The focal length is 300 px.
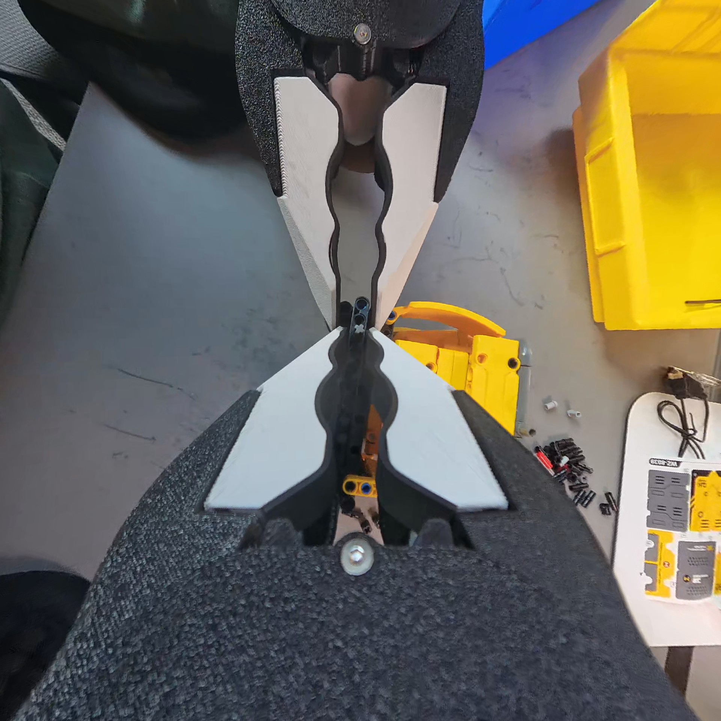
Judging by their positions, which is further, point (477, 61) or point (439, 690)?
point (477, 61)

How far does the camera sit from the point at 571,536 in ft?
0.192

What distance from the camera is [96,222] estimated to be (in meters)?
0.203

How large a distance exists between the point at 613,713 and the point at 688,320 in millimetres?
262

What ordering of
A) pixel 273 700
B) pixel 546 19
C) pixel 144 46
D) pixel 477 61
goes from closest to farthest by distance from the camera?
1. pixel 273 700
2. pixel 477 61
3. pixel 144 46
4. pixel 546 19

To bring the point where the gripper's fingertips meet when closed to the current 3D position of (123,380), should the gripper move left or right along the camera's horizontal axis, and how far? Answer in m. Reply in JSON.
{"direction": "left", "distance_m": 0.159}

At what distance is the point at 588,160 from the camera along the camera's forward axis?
239mm

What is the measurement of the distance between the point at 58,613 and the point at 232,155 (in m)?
0.312

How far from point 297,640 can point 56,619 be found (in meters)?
0.242

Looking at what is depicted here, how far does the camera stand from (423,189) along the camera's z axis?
0.421 ft

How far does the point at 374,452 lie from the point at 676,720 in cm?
12.4

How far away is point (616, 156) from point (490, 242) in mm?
97

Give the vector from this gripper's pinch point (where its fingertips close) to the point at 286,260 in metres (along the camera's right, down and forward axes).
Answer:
(-0.055, -0.060, 0.073)

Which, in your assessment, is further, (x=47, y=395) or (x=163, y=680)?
(x=47, y=395)

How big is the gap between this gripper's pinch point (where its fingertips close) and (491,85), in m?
0.275

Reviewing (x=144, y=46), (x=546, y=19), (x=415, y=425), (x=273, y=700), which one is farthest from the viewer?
(x=546, y=19)

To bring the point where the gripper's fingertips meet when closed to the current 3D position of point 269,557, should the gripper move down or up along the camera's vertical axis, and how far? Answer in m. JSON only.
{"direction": "down", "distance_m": 0.048}

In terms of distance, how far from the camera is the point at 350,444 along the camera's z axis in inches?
5.66

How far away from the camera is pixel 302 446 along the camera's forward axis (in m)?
0.076

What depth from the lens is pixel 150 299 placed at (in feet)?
0.682

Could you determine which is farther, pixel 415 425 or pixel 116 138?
pixel 116 138

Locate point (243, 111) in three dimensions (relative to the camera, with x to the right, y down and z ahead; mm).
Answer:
(-84, -178, 216)

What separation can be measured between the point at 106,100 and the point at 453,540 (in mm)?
320

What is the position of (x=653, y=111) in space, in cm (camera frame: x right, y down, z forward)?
(27.1, -23.0, 27.9)

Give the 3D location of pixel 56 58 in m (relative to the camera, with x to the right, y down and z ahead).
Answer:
(-0.252, -0.250, 0.250)

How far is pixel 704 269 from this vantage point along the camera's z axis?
0.296 m

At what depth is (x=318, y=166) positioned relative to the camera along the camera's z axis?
12.4 centimetres
